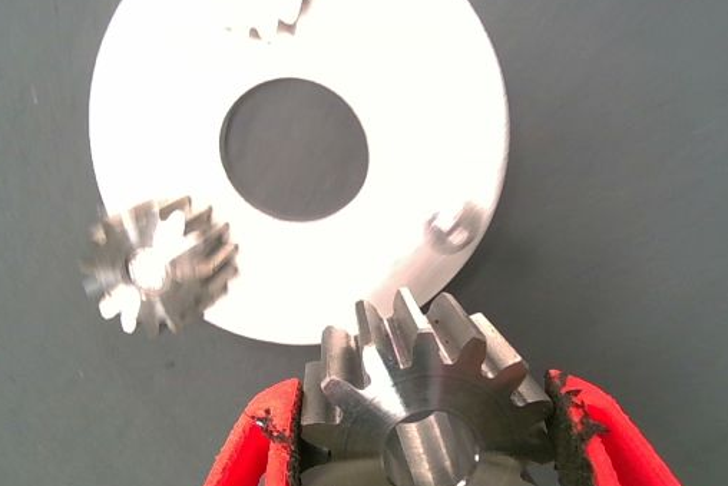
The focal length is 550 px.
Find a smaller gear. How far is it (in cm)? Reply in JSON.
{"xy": [159, 265], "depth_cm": 16.5}
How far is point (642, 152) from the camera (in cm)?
18.9
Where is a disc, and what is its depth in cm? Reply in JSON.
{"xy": [389, 33], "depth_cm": 17.4}
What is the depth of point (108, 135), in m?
0.181
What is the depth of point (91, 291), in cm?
16.7
